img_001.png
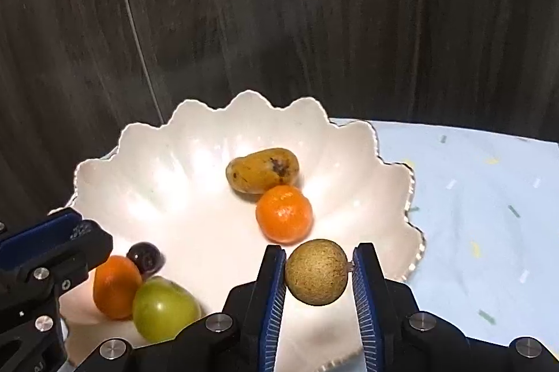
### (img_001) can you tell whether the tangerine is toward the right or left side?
left

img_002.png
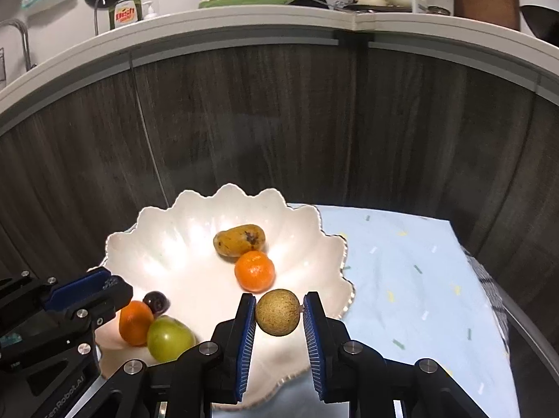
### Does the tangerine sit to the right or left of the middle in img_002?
left

